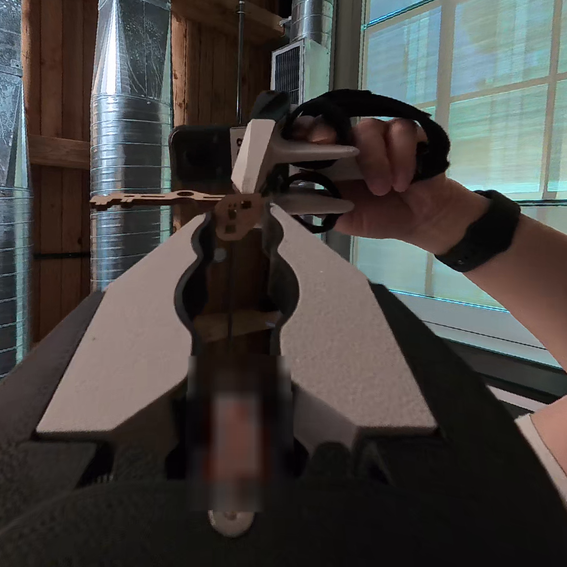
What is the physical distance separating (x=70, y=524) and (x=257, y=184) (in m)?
0.138

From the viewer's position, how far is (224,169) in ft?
0.983

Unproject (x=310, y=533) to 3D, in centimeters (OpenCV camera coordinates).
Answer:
(0.3, 3.0, 5.3)

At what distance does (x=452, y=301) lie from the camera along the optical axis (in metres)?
3.049

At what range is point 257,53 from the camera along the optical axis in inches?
125.32

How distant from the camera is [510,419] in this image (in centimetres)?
7.4

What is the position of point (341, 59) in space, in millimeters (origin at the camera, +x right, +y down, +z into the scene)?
(494, -2042, 3314)

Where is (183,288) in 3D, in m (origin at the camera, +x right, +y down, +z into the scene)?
(-0.026, 0.000, 0.096)

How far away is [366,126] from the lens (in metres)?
0.233

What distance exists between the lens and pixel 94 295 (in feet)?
0.290

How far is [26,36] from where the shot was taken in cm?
204.0

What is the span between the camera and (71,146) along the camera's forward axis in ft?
6.842

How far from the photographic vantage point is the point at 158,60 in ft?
6.280

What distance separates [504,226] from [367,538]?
28.5 cm
